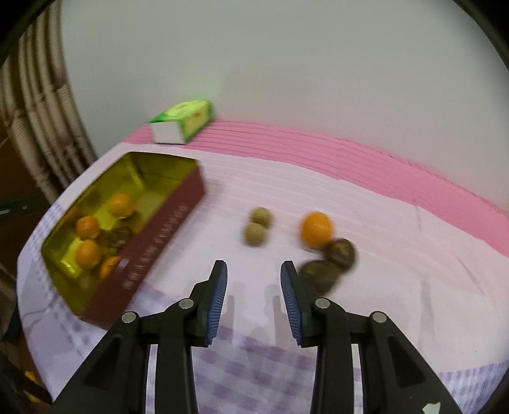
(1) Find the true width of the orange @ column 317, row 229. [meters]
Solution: 0.037 meters, roughly.
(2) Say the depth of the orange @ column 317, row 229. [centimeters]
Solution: Its depth is about 18.6 centimeters.
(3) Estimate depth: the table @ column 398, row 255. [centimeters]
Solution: Around 18.6 centimeters.
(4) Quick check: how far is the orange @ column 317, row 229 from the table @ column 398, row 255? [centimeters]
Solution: approx 11.7 centimeters
